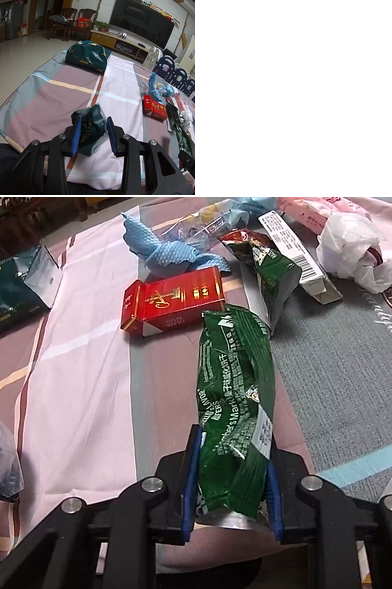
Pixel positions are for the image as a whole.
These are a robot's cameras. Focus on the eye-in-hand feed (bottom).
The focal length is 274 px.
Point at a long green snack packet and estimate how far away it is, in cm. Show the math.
Position in the image: (234, 386)
Opposite edges: (198, 409), (273, 413)
Size in the image = sqrt((273 - 198)^2 + (413 - 409)^2) = 75 px
True size: about 3.5 cm
Depth = focal length * true size / size in the image = 274 * 3.5 / 75 = 12.8 cm
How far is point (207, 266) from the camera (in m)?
0.280
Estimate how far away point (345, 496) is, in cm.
6.9
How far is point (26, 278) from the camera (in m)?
0.277
